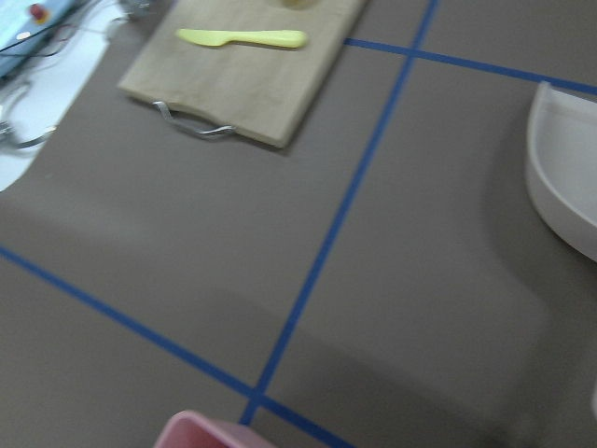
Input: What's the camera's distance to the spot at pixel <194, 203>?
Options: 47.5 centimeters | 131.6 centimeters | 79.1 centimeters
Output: 47.5 centimeters
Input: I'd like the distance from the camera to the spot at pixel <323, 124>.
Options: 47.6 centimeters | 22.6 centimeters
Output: 47.6 centimeters
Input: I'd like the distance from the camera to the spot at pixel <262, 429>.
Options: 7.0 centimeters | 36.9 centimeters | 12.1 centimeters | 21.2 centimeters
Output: 36.9 centimeters
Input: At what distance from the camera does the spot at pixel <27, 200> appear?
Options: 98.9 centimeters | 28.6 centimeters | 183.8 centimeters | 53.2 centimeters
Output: 53.2 centimeters
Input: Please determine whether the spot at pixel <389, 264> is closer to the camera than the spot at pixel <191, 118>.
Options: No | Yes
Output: Yes
